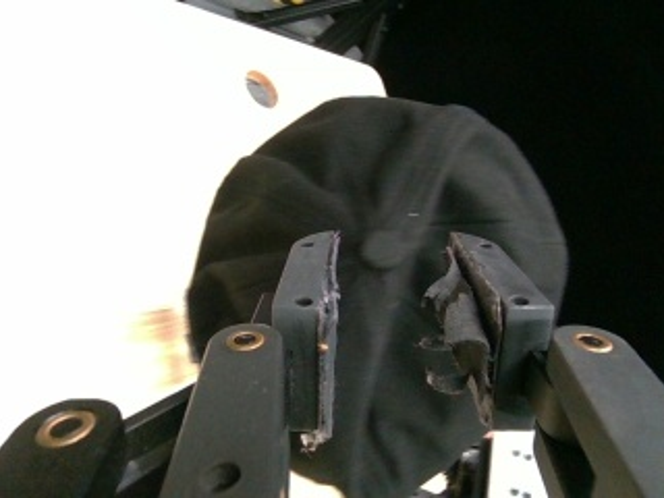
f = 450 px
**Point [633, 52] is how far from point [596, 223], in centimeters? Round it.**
42 centimeters

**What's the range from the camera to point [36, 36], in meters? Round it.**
0.37 meters

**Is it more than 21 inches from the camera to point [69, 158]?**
no

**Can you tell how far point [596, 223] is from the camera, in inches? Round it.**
45 inches

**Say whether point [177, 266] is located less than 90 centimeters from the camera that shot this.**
yes

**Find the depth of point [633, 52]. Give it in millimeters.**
1038 millimeters

